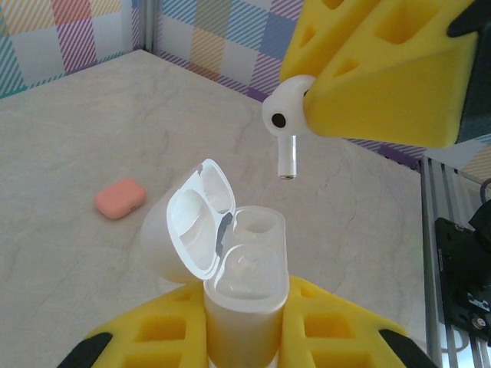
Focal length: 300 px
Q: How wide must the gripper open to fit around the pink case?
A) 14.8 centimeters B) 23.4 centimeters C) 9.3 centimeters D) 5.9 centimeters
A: D
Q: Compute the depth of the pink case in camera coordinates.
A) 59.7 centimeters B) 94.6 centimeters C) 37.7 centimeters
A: C
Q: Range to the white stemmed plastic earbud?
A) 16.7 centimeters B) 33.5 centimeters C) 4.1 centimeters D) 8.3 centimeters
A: D
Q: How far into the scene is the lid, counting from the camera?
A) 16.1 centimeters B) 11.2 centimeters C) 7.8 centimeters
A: C
